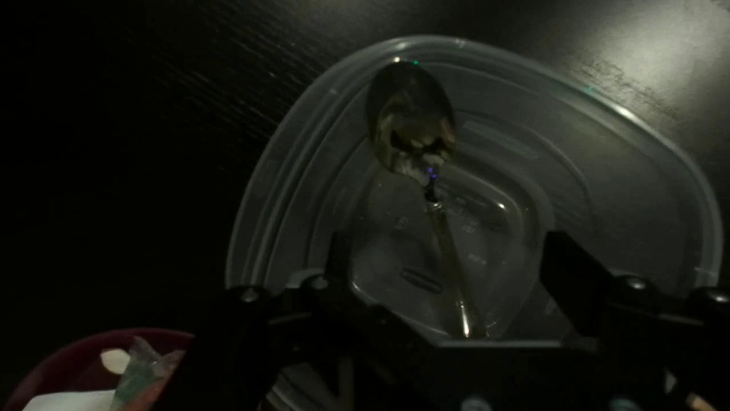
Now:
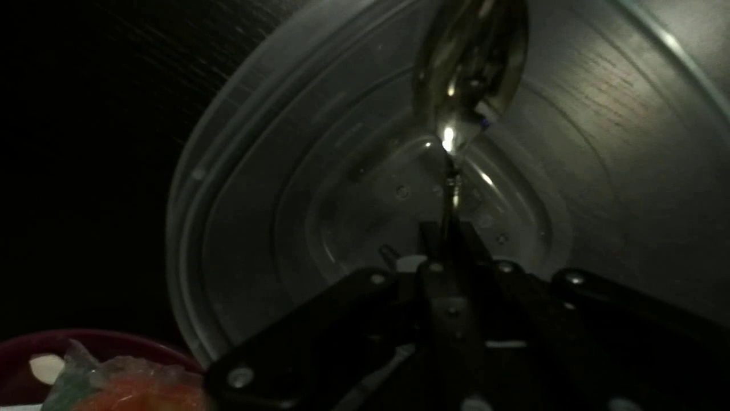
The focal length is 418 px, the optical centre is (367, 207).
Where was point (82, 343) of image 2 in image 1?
[145, 339]
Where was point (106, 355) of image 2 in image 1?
[165, 349]
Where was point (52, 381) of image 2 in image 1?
[122, 371]
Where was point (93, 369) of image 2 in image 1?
[154, 360]
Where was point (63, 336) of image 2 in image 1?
[128, 334]
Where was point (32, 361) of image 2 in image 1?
[102, 354]
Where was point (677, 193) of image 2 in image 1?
[649, 205]
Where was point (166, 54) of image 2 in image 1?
[208, 95]
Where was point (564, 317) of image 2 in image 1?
on the gripper
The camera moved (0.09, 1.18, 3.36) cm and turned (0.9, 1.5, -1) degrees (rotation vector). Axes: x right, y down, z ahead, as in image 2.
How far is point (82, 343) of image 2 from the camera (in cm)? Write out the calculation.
Same point in image 1: (145, 339)
Lens distortion: small
Corrected for the turn = (145, 339) rotated by (-0.9, -1.5, 1) degrees = (127, 344)
Parallax in x = 127 - 82 = 45 px
Pixels from centre = 127 - 367 = -240 px
Depth = (focal length · move right - pixels from centre · move ahead) / parallax = (418 · 0.09 - (-240) · 3.36) / 45 = (37.62 - (-806.4)) / 45 = 844.02 / 45 = 18.8 cm
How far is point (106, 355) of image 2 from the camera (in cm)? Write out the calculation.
Same point in image 1: (165, 349)
Lens distortion: small
Corrected for the turn = (165, 349) rotated by (-0.9, -1.5, 1) degrees = (148, 355)
Parallax in x = 148 - 106 = 42 px
Pixels from centre = 148 - 367 = -219 px
Depth = (focal length · move right - pixels from centre · move ahead) / parallax = (418 · 0.09 - (-219) · 3.36) / 42 = (37.62 - (-735.84)) / 42 = 773.46 / 42 = 18.4 cm
